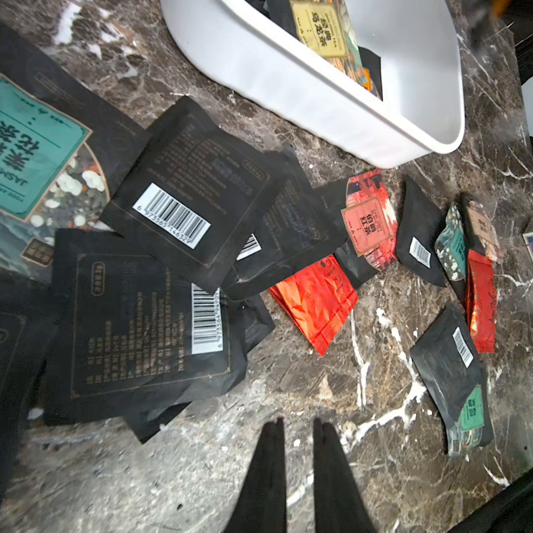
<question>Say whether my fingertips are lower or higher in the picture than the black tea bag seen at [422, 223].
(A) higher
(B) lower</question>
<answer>B</answer>
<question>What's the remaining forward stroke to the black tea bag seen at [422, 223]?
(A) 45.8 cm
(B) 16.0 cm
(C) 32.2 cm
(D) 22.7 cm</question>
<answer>D</answer>
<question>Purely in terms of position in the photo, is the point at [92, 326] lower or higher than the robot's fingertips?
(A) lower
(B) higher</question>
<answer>B</answer>
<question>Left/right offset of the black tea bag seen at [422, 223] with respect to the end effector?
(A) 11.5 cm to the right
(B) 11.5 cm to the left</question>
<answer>A</answer>
